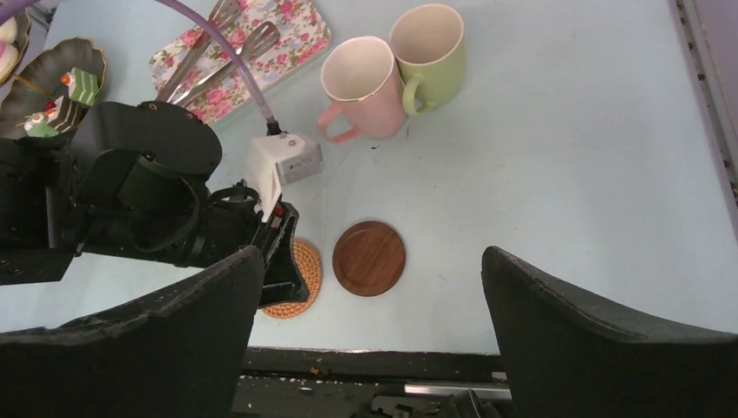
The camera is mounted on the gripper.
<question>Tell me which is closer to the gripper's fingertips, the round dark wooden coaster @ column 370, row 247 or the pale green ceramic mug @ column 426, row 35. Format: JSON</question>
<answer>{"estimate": "round dark wooden coaster"}</answer>
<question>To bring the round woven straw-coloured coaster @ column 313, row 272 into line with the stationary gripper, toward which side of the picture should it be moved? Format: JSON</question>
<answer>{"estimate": "right"}</answer>
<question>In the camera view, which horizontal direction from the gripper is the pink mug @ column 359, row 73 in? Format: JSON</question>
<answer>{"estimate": "left"}</answer>
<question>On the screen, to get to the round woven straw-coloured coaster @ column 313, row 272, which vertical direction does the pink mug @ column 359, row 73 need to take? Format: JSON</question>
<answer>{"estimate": "down"}</answer>
